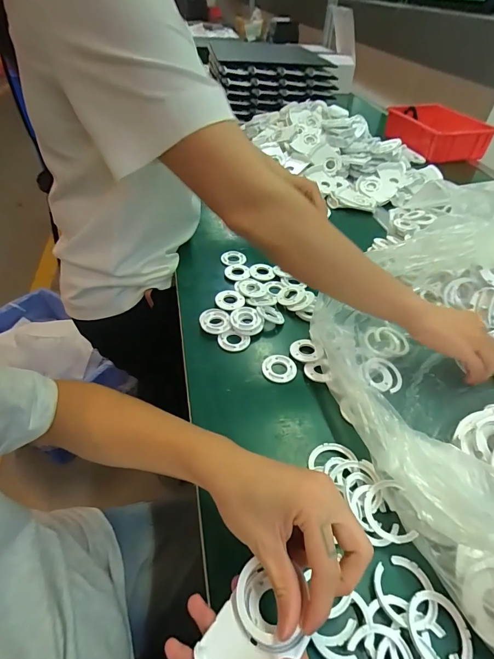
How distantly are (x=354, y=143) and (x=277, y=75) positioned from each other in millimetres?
362

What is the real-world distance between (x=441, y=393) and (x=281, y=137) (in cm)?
79.7

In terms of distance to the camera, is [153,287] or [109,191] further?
[153,287]

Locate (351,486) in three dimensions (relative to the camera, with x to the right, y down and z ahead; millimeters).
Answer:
(104, 155, 346)

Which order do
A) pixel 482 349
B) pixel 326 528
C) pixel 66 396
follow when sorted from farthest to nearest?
pixel 482 349
pixel 66 396
pixel 326 528

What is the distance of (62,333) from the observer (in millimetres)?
1243

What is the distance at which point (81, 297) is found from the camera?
0.596 metres

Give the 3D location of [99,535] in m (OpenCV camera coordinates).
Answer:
(-0.188, 0.262, 0.446)

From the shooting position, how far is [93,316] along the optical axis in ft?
2.021

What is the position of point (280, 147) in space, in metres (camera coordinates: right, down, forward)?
(0.085, -0.464, 0.897)

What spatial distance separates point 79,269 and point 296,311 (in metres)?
0.356

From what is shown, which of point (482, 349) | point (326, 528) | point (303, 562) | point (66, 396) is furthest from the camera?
point (482, 349)

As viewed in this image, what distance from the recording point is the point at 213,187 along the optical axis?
35.3 centimetres

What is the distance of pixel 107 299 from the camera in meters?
0.588

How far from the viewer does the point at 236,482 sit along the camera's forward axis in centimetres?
25.4

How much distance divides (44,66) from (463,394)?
2.030 feet

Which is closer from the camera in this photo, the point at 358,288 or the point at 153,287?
the point at 358,288

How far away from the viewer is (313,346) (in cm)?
48.4

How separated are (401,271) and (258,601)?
17.02 inches

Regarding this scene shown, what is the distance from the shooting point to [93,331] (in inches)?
25.64

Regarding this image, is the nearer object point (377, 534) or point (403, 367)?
point (377, 534)

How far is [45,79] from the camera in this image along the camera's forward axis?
384 millimetres

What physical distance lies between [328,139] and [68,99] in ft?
2.308
